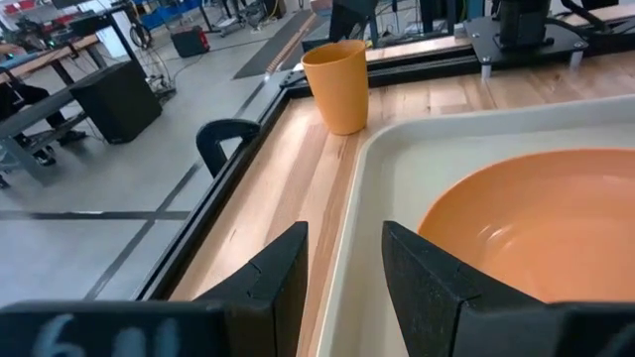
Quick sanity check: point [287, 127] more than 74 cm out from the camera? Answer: No
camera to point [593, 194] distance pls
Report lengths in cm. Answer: 23.6 cm
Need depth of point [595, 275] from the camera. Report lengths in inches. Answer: 8.1 in
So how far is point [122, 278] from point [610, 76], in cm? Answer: 190.4 cm
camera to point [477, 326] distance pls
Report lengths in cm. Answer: 5.5 cm
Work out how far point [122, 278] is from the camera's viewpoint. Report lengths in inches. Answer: 62.7 in
